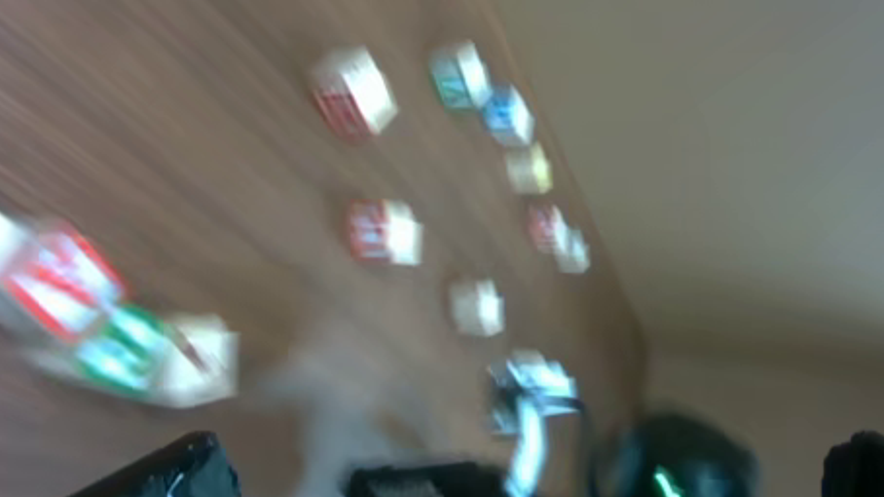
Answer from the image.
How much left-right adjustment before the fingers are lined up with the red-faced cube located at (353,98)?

left by 10.7 cm

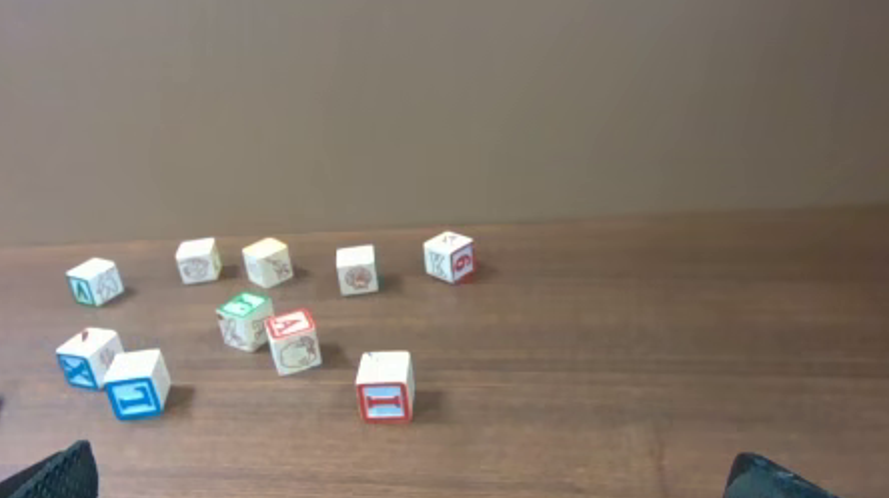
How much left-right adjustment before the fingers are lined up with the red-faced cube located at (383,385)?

left by 1.7 cm

